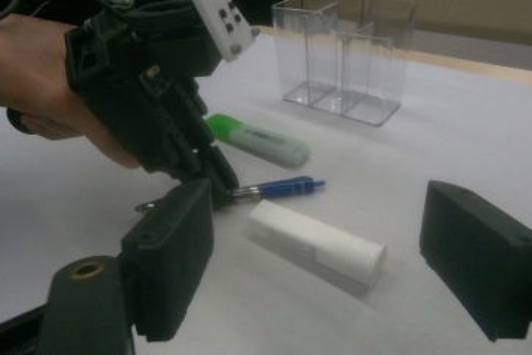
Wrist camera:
Operator: Measure longest side of the white tube at (352, 255). (Unit: inches)
Robot: 3.4
Operator: ok so the white tube at (352, 255) and the blue pen at (300, 185), which one is further away from the camera in this shot
Robot: blue pen
Operator: I'm wondering whether the white tube at (352, 255) is less wide than 0.4 in. Yes or no?
Robot: No.
